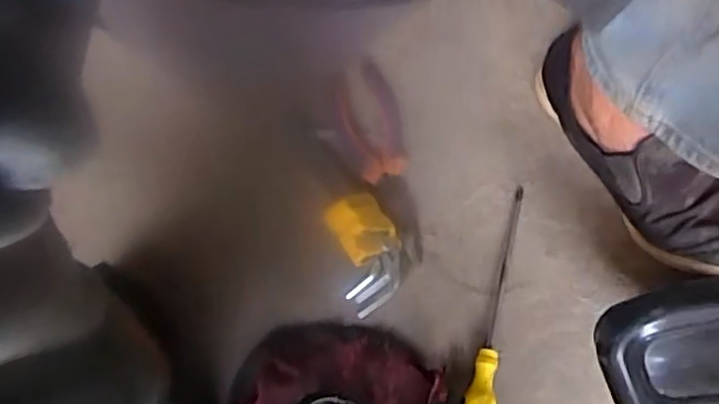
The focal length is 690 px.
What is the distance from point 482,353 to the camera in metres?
0.528

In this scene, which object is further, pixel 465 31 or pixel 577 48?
pixel 465 31

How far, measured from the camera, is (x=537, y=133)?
0.617 meters

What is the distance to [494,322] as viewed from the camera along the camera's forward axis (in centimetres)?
54.5

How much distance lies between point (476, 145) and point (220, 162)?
0.225m

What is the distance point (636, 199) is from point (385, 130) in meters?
0.226

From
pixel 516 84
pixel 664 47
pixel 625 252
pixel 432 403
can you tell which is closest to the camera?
pixel 664 47

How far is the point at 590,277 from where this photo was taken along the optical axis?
1.847 feet

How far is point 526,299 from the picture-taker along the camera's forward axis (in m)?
0.556

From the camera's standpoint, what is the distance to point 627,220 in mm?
570

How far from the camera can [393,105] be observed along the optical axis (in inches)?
24.90

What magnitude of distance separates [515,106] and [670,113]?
0.177 m

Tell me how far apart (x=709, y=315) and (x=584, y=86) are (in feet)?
1.058

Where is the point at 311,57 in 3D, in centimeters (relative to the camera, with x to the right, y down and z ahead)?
(-4.2, -13.0, 63.4)

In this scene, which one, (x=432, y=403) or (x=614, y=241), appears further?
(x=614, y=241)

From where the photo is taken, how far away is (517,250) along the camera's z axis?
0.572 m

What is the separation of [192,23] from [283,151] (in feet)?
0.419

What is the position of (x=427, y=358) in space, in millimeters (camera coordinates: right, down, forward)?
(54, 125, 540)

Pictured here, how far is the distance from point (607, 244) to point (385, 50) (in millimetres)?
268

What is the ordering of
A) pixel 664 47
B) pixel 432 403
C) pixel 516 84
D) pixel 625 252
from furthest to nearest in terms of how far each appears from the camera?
pixel 516 84 → pixel 625 252 → pixel 432 403 → pixel 664 47

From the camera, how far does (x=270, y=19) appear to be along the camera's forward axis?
2.033 ft

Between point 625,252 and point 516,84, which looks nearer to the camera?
point 625,252

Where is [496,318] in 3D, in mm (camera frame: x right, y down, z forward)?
(111, 94, 546)
